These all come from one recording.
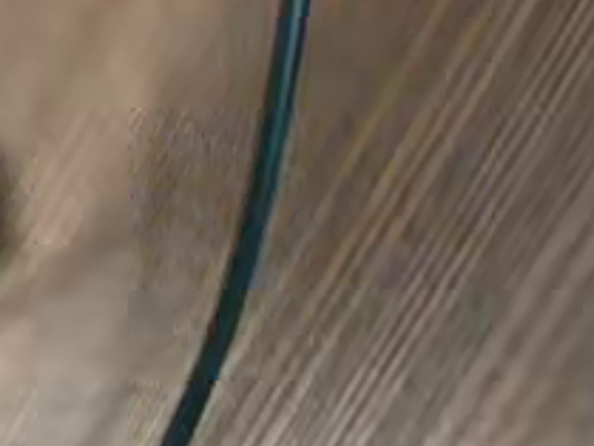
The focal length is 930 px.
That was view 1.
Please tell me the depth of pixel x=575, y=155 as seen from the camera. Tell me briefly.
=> 5.2 inches from the camera.
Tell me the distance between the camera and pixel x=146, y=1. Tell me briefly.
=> Roughly 6.0 inches.
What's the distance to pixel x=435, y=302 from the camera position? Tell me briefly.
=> Maybe 5.2 inches.
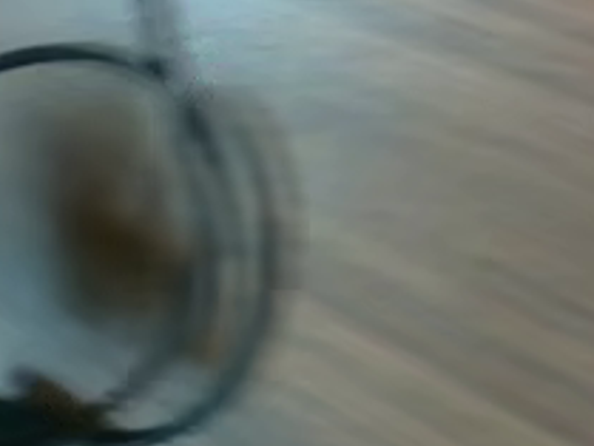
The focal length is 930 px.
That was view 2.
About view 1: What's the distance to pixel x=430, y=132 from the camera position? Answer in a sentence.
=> It's 5.4 inches away.
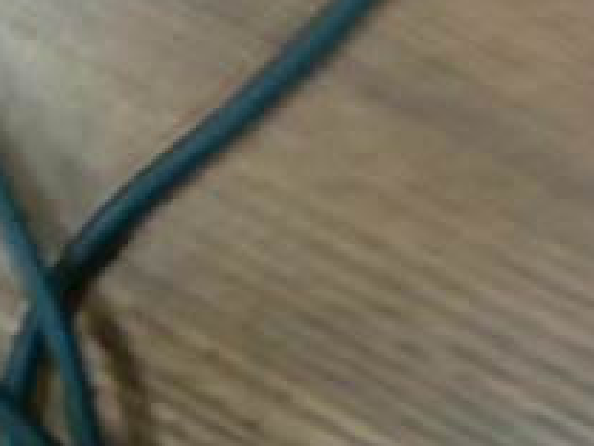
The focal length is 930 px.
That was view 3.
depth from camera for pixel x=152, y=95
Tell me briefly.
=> Estimated at 4.9 inches.
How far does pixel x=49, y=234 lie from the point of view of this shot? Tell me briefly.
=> Maybe 4.8 inches.
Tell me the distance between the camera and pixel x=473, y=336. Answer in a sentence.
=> It's about 5.0 inches away.
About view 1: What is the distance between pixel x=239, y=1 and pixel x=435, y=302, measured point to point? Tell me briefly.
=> Around 2.2 inches.
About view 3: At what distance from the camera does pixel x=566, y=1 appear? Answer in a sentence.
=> I'd say 5.0 inches.
